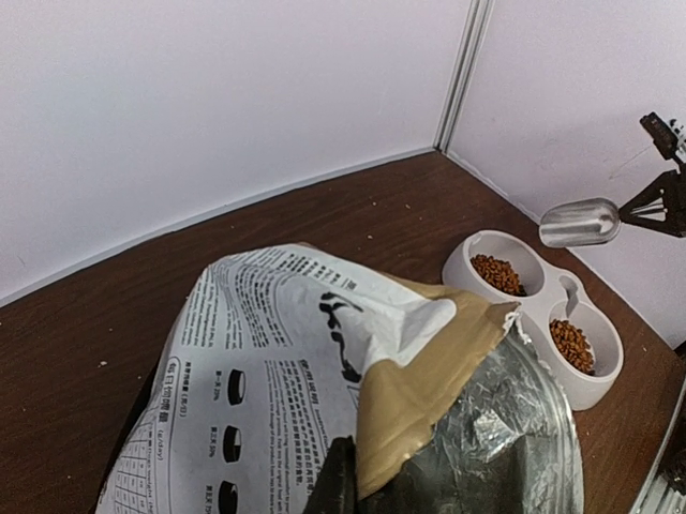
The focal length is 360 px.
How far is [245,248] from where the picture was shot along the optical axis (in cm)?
50.3

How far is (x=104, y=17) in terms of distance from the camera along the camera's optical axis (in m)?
0.278

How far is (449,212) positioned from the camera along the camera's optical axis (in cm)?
62.5

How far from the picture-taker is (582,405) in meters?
0.374

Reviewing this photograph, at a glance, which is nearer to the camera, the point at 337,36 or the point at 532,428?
the point at 532,428

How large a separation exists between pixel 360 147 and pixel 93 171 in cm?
48.2

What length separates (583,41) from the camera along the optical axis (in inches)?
18.32

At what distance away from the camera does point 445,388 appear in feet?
0.307

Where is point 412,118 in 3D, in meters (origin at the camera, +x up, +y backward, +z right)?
(0.319, -0.716, 0.128)

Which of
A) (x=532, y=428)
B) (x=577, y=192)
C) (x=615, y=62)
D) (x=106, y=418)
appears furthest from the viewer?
(x=577, y=192)

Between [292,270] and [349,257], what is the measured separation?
12.91 inches

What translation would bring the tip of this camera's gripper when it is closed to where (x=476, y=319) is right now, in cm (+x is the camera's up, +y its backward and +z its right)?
(3.0, -6.3, 5.5)

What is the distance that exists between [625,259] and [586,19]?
453 mm

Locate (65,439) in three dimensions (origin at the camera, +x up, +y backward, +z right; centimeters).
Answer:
(-18.8, -27.7, -31.3)

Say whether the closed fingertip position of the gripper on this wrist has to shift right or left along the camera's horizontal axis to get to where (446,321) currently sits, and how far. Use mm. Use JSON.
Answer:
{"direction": "right", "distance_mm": 41}

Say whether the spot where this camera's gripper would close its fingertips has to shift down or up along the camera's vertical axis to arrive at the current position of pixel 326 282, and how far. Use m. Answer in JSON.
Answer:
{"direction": "up", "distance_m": 0.046}

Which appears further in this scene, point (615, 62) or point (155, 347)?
point (615, 62)

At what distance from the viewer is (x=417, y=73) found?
63.7 cm

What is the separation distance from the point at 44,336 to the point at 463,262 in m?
0.577

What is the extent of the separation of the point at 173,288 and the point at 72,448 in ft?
0.797

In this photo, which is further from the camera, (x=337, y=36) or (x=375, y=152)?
(x=375, y=152)

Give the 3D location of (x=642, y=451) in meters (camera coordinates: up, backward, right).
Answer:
(-0.251, -0.338, 0.398)

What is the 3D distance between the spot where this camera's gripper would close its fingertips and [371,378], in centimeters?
2.3

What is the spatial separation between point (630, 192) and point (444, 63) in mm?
453

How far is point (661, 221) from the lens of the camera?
288 millimetres

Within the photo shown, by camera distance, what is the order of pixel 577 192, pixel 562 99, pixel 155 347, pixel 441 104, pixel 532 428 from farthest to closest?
pixel 441 104 > pixel 577 192 > pixel 562 99 > pixel 155 347 > pixel 532 428

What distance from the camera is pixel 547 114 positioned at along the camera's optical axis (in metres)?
0.593
